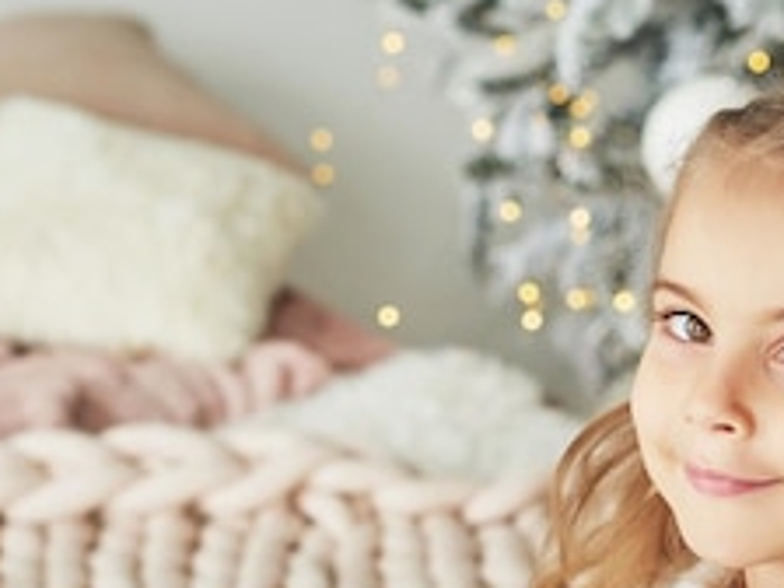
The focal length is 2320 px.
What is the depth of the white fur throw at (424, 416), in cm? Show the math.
Endpoints: (296, 401), (548, 476)
Real span ≈ 21.6 cm
Span in the image = √((548 - 296)² + (476 - 401)²) = 263 px
Distance from the camera = focal length × real span / span in the image = 2320 × 21.6 / 263 = 190.5 cm
